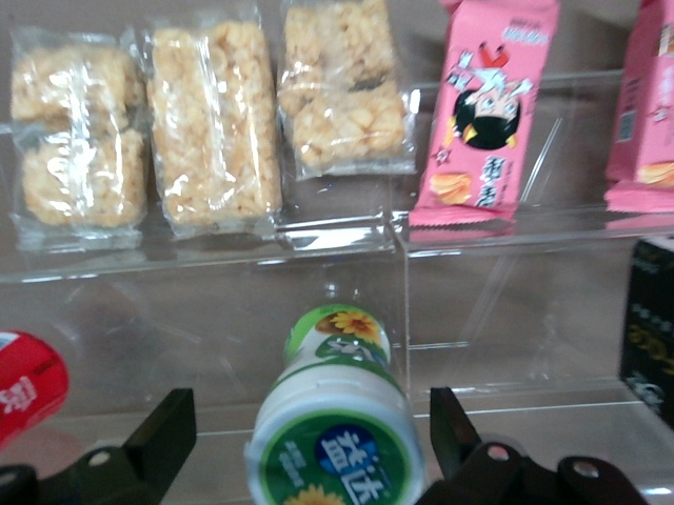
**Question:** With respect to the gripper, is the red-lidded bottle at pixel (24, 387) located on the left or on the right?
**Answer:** Left, no doubt.

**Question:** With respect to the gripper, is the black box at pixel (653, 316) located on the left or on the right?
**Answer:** Right, no doubt.

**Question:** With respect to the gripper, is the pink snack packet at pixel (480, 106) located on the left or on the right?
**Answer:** Right, no doubt.

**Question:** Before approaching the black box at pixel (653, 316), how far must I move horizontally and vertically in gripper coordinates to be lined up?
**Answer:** Move 14.1 cm to the right and 2.5 cm up.

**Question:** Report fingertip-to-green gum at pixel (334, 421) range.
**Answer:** It's 3.9 cm.

